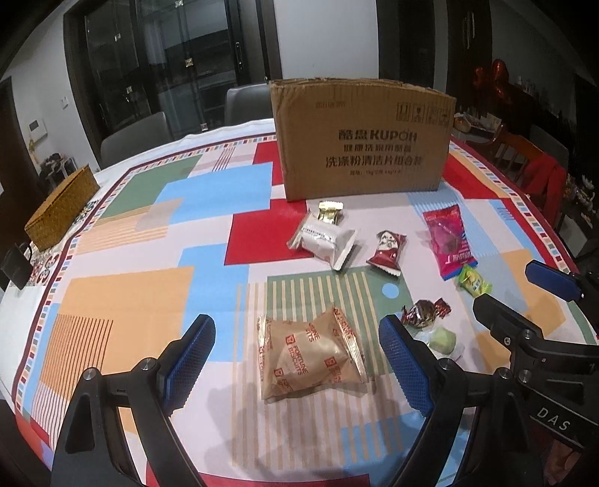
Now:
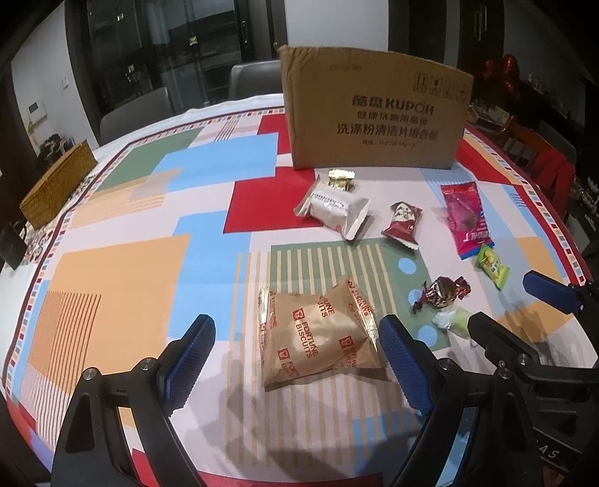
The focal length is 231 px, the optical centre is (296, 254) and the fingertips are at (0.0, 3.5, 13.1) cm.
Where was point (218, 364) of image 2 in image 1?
[223, 382]
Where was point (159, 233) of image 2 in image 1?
[164, 264]
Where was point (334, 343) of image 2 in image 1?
[321, 363]
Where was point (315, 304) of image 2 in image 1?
[304, 330]
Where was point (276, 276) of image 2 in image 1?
[272, 304]
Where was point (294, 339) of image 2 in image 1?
[287, 360]
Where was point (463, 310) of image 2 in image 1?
[442, 329]
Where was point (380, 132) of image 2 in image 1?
[366, 162]
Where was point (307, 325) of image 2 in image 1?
[297, 348]
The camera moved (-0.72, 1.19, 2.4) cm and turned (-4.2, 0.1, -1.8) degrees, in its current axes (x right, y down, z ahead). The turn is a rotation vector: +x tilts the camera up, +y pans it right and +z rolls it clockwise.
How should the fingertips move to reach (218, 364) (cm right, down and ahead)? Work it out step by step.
Same point in image 1: (223, 382)
Lens distortion: too large to triangulate
Depth by eye ≈ 14.1 cm
Right of the camera ≈ -5.5 cm
Down from the camera ≈ 7.6 cm
Offset = (right, down, depth) - fingertips = (-5.5, 7.6, 14.1) - (0.0, 3.5, 13.1) = (-5.5, 4.1, 1.0) cm
If I closed now, would that point be between the fingertips? no
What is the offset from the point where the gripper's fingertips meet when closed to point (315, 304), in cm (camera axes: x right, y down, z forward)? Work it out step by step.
Same point in image 1: (304, 330)
Lens distortion: small
Without the rotation = (304, 330) rotated by (4.2, -0.1, 1.8) degrees = (301, 312)
Parallax in x = 301 - 315 = -14 px
Pixels from centre = 301 - 296 = 5 px
Depth = (focal length * move right - pixels from centre * move ahead) / parallax = (231 * (-0.72) - 5 * 2.4) / (-14) = (-166.32 - 12) / (-14) = -178.32 / (-14) = 12.7 cm
Right of the camera = (x - centre x) * depth / focal length = (315 - 296) * 12.7 / 231 = 1.0 cm
Down from the camera = (y - centre y) * depth / focal length = (304 - 254) * 12.7 / 231 = 2.7 cm
Offset = (right, down, depth) - fingertips = (1.0, 2.7, 12.7) - (0.0, 3.5, 13.1) = (1.0, -0.8, -0.4) cm
If I closed now, would that point be between the fingertips? yes
